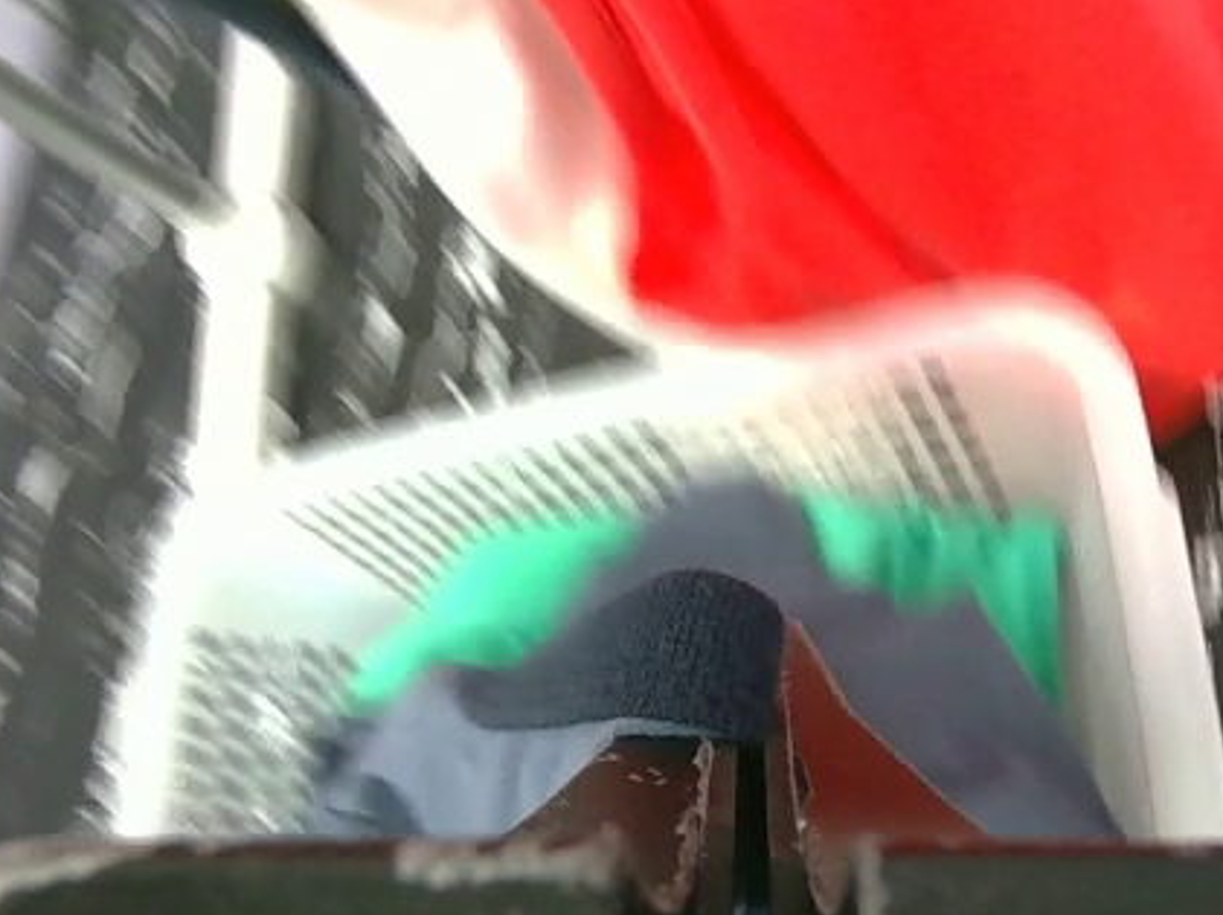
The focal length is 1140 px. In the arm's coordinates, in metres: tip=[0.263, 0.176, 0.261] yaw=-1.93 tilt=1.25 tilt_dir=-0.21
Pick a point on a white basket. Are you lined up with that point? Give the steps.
White basket: at (997, 396)
Spot straight below the gripper: (1096, 798)
Offset right in the picture ≈ -0.002 m
Offset up in the picture ≈ 0.106 m
Picture right, in the arm's axes = (cos(yaw), sin(yaw)) = (cos(-1.93), sin(-1.93)) = (-0.352, -0.936)
Picture up, in the arm's axes = (-sin(yaw), cos(yaw)) = (0.936, -0.352)
Move = offset right × picture right + offset up × picture up = -0.002 × (-0.352, -0.936) + 0.106 × (0.936, -0.352) = (0.100, -0.035) m
Target = tip + move = (0.263, 0.176) + (0.100, -0.035) = (0.363, 0.141) m
Distance to move = √(0.100² + (-0.035)²) = 0.106 m
Lined up (within 0.02 m)? 0.106 ≥ 0.02, so no
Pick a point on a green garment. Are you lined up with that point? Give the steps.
Green garment: at (506, 594)
Spot straight below the gripper: (1096, 798)
Offset right in the picture ≈ -0.168 m
Offset up in the picture ≈ 0.066 m
Picture right, in the arm's axes = (cos(yaw), sin(yaw)) = (cos(-1.93), sin(-1.93)) = (-0.352, -0.936)
Picture up, in the arm's axes = (-sin(yaw), cos(yaw)) = (0.936, -0.352)
Move = offset right × picture right + offset up × picture up = -0.168 × (-0.352, -0.936) + 0.066 × (0.936, -0.352) = (0.121, 0.134) m
Target = tip + move = (0.263, 0.176) + (0.121, 0.134) = (0.384, 0.310) m
Distance to move = √(0.121² + 0.134²) = 0.181 m
Lined up (within 0.02 m)? 0.181 ≥ 0.02, so no
